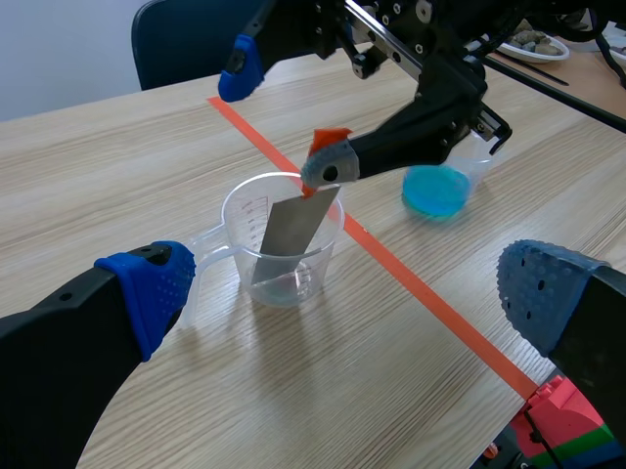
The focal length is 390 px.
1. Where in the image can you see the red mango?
red mango not found
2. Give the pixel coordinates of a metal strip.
(293, 226)
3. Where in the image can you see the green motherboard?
not in this picture
